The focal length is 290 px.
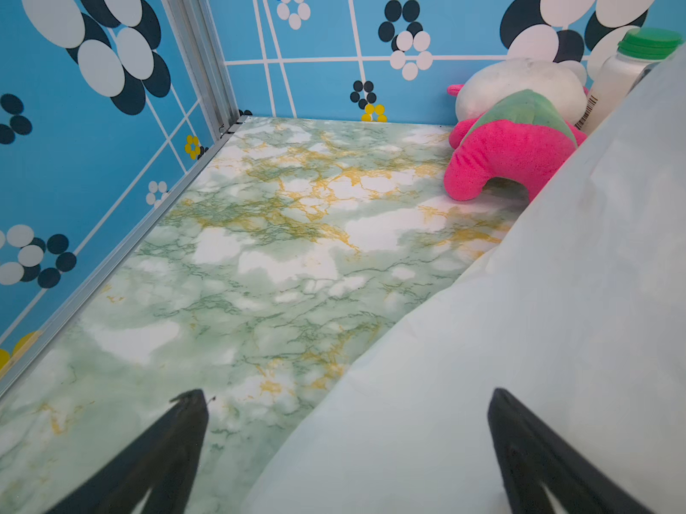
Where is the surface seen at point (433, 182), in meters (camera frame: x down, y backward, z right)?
(-0.075, -0.303, 0.096)

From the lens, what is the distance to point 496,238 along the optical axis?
25.0 cm

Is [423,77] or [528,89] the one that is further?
[423,77]

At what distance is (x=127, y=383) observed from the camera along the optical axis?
0.186 metres

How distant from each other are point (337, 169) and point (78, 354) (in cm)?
26.5

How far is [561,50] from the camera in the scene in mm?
336

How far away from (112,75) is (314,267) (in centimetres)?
28.6

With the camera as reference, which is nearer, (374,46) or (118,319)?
(118,319)

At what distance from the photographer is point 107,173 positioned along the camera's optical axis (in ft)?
0.975

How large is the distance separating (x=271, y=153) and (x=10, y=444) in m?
0.305

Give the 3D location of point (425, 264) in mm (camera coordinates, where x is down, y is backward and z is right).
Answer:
(5, -236, 68)

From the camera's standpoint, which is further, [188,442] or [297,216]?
[297,216]

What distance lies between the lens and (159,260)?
24.9cm

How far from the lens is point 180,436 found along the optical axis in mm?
80

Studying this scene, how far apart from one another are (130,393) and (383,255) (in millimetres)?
194

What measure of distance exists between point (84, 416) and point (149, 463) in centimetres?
15.8

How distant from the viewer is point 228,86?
16.97 inches

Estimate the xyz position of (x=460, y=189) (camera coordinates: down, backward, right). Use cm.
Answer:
(-6.0, -26.9, 11.1)

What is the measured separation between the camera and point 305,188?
0.305 meters

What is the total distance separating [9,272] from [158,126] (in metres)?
0.204

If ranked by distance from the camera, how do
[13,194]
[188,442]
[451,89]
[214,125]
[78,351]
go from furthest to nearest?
1. [214,125]
2. [451,89]
3. [13,194]
4. [78,351]
5. [188,442]

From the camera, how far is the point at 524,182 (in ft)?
0.808

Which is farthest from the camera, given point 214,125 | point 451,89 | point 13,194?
point 214,125
